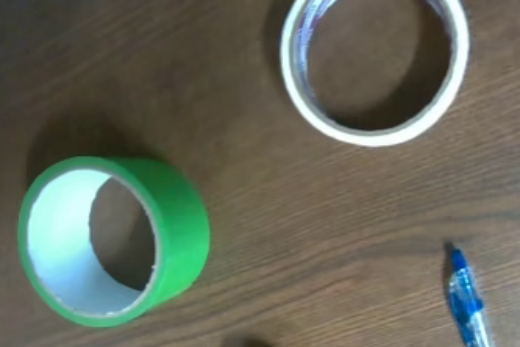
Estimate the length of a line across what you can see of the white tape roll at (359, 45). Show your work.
Actual size ≈ 9.0 cm
Opposite edges: (283, 30), (465, 66)
Size in the image = sqrt((465 - 283)^2 + (66 - 30)^2) = 186 px
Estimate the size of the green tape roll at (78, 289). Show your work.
Actual size ≈ 9.9 cm
Opposite edges: (19, 241), (208, 241)
Size in the image = 208 - 19 = 189 px
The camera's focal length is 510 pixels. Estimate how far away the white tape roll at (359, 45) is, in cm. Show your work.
Depth = focal length * actual size / size in the image = 510 * 9.0 / 186 = 24.7 cm
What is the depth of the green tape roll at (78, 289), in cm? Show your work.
Depth = focal length * actual size / size in the image = 510 * 9.9 / 189 = 26.7 cm
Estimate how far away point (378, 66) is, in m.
0.27
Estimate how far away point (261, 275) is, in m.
0.29
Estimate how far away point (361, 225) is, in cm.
27.9
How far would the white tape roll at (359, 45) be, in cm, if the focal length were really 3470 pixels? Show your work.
Depth = focal length * actual size / size in the image = 3470 * 9.0 / 186 = 167.9 cm
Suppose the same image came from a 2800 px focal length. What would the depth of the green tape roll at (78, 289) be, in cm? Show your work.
Depth = focal length * actual size / size in the image = 2800 * 9.9 / 189 = 146.7 cm
